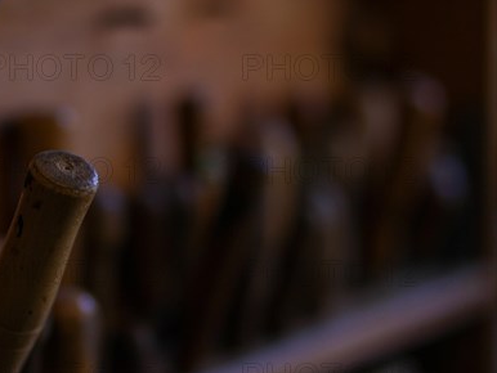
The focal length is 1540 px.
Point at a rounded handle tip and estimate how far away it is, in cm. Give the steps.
Pixel: (63, 174)
Edge pixels: (31, 163), (98, 184)
Size in pixels = √((98 − 31)² + (184 − 163)²) = 70 px
Physical size ≈ 3.0 cm
Distance = focal length × physical size / size in pixels = 1540 × 3.0 / 70 = 66.0 cm
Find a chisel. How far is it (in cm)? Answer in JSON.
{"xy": [22, 287], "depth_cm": 67.5}
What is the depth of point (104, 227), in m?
0.972
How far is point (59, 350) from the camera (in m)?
0.849
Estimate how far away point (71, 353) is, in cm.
84.5
